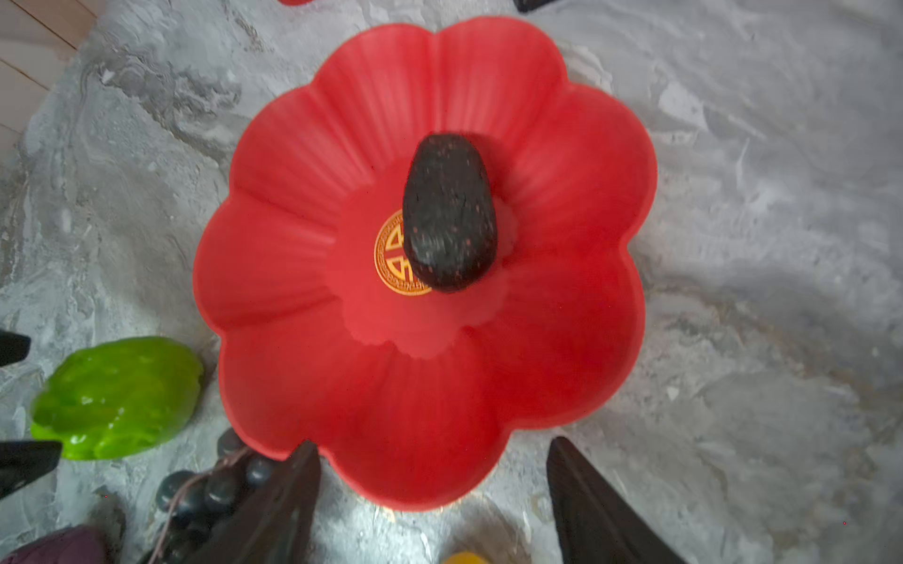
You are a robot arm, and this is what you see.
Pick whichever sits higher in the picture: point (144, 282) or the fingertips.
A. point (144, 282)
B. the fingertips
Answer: A
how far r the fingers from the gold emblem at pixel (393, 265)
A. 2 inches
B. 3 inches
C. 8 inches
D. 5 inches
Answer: D
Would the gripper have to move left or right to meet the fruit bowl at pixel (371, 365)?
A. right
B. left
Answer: B
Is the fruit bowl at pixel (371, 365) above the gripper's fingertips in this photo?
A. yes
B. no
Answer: A
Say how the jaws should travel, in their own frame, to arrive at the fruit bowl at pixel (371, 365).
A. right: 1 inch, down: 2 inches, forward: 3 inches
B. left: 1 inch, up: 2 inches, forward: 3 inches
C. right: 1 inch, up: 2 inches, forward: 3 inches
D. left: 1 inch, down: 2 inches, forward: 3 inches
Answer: D
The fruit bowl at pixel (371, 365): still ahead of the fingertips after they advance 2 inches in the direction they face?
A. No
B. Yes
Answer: B
